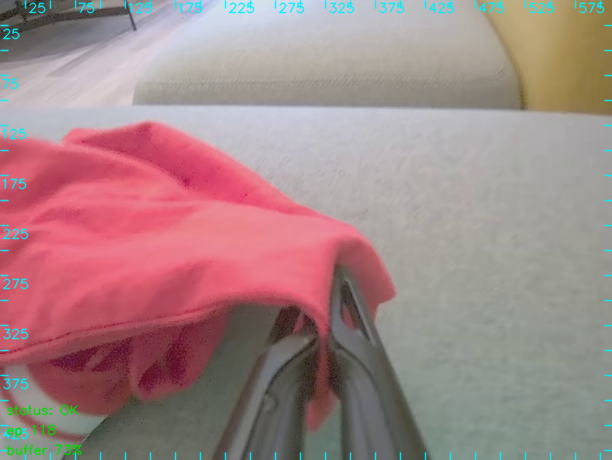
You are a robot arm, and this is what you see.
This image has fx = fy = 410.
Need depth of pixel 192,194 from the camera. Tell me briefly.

I'd estimate 0.176 m.

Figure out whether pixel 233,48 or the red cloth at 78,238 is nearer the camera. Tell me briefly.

Pretty sure it's the red cloth at 78,238.

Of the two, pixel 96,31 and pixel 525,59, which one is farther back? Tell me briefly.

Pixel 96,31, I'd say.

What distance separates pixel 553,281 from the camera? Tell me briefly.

That's 0.188 m.

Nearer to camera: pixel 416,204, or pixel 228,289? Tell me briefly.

It's pixel 228,289.

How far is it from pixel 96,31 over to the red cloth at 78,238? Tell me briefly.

It comes to 2.553 m.

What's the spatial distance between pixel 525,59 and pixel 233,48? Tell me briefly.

I'd say 0.411 m.

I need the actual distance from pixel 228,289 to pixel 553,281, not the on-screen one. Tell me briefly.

Best guess: 0.162 m.

